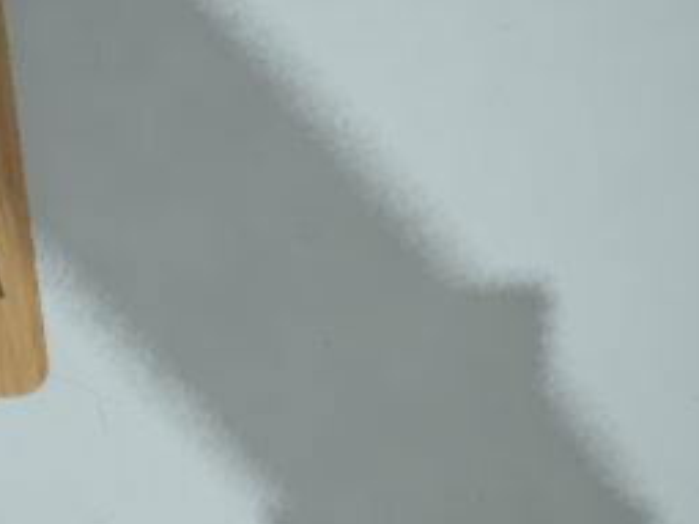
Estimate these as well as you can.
- depth of point 223,209
[1] 10 cm [2] 37 cm [3] 19 cm
- 2
- What's the straight distance from point 341,28 over to point 223,209?
[1] 23 cm [2] 15 cm [3] 10 cm [4] 36 cm
- 3
- Depth of point 513,209 from the viewer?
[1] 39 cm [2] 75 cm
- 1
